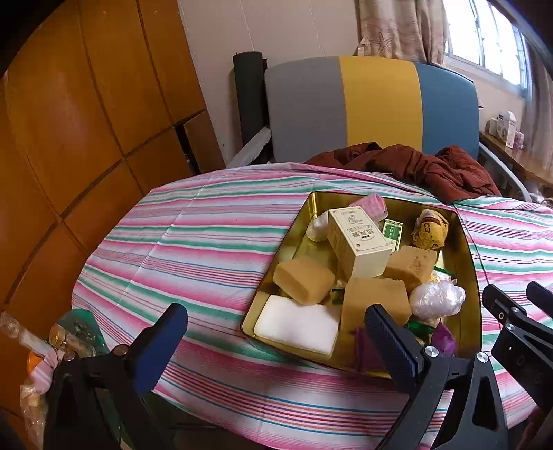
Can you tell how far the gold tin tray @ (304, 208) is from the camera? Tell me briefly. Maybe 345 mm.
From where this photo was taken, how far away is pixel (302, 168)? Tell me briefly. Maybe 531 mm.
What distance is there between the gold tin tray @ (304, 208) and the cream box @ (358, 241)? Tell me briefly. About 130 mm apart.
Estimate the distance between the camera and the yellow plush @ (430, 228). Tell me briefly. The depth is 256 mm.
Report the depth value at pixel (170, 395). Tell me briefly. The camera is 203 mm from pixel (170, 395).
